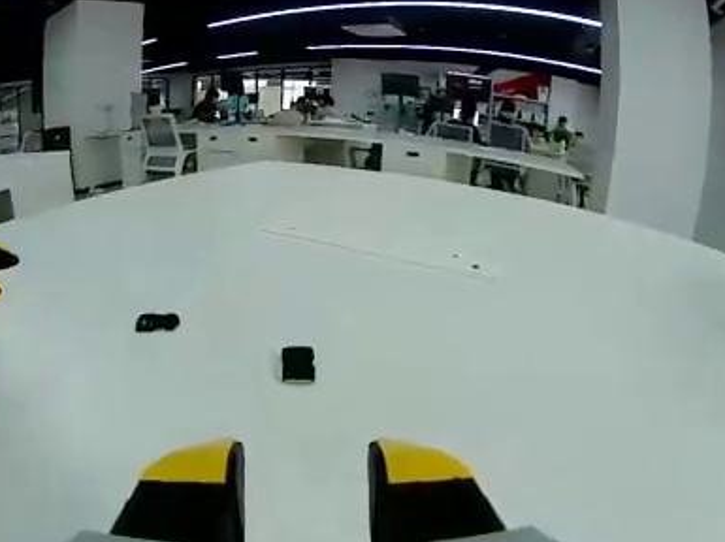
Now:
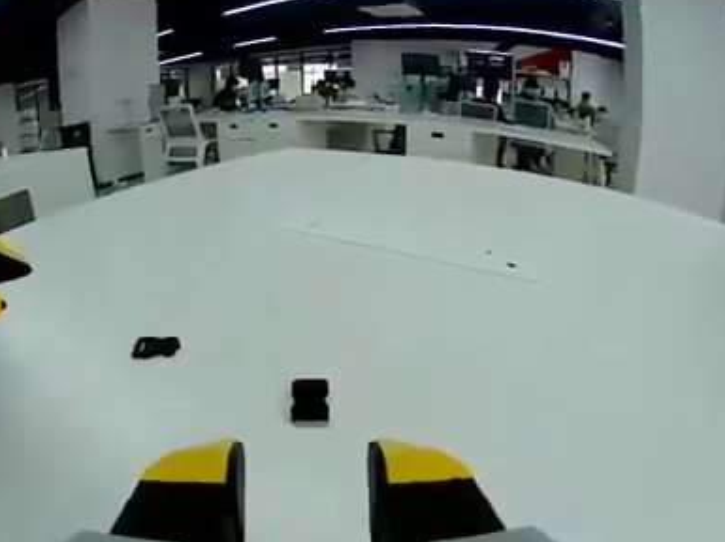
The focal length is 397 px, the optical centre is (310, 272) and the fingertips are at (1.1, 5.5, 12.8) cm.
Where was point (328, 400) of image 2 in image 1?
[314, 364]
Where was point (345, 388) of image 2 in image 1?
[328, 357]
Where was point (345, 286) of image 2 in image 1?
[325, 280]
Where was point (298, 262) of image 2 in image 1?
[281, 259]
